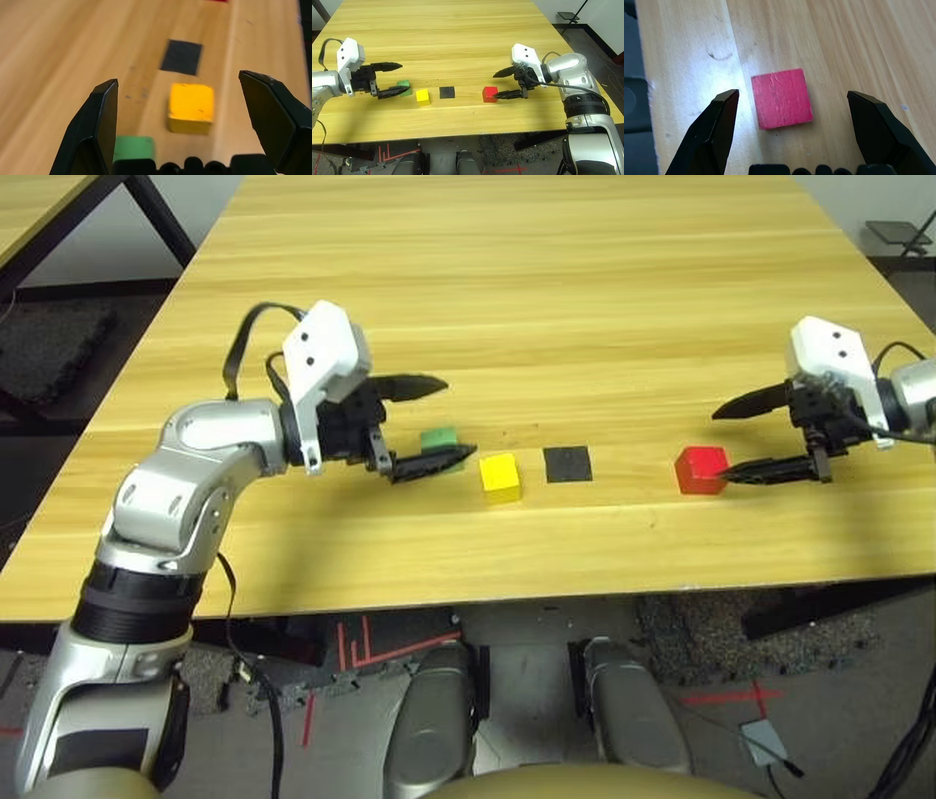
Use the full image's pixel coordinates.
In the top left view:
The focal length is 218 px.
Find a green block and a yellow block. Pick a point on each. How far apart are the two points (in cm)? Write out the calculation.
Green block: pixel (133, 150), depth ≈ 18.7 cm
Yellow block: pixel (192, 108), depth ≈ 20.6 cm
Gap across the image ≈ 6.3 cm
Depth gap = 20.6 − 18.7 = 1.9 cm
Total distance = √(gap across the image² + depth gap²) = √(6.3² + 1.9²) = 6.6 cm
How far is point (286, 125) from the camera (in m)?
0.079
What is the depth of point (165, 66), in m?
0.283
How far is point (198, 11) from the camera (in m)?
0.338
